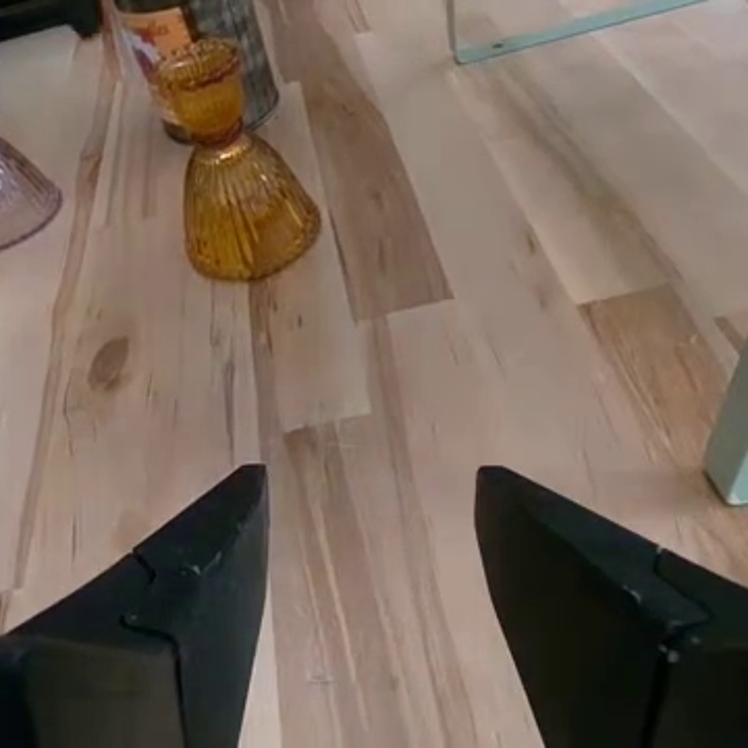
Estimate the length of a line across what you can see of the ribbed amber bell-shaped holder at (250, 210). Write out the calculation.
Real size ≈ 9.9 cm
Opposite edges: (167, 61), (272, 271)
Size in pixels = √((272 - 167)² + (271 - 61)²) = 235 px
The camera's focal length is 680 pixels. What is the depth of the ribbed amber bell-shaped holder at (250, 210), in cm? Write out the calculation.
Depth = focal length · real size / size in pixels = 680 · 9.9 / 235 = 28.6 cm
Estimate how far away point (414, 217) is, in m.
0.33
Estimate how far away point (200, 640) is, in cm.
6.4
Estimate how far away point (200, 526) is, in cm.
8.1
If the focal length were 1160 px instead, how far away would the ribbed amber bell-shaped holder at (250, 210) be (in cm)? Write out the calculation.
Depth = focal length · real size / size in pixels = 1160 · 9.9 / 235 = 48.9 cm
